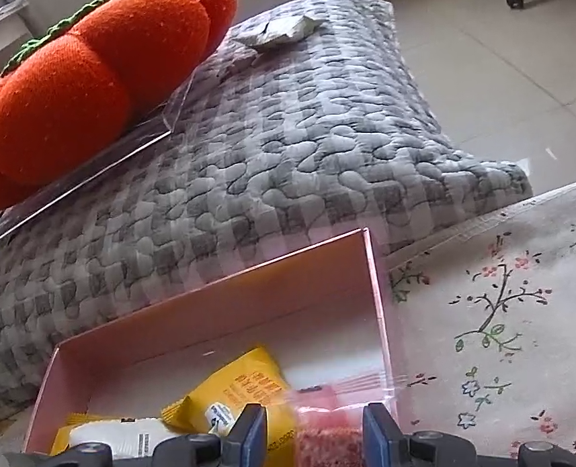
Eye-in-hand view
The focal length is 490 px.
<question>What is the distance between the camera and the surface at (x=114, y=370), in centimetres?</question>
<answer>About 35.0 centimetres.</answer>
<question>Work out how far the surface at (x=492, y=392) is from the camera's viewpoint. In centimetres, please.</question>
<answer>Around 21.9 centimetres.</answer>
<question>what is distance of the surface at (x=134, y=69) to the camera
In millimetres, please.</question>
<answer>396 millimetres.</answer>
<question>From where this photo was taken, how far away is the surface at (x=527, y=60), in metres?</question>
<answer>Roughly 1.092 metres from the viewpoint.</answer>
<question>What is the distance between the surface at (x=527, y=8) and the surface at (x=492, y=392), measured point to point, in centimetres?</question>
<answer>It's about 149.2 centimetres.</answer>
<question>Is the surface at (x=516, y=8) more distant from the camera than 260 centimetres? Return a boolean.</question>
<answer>False</answer>
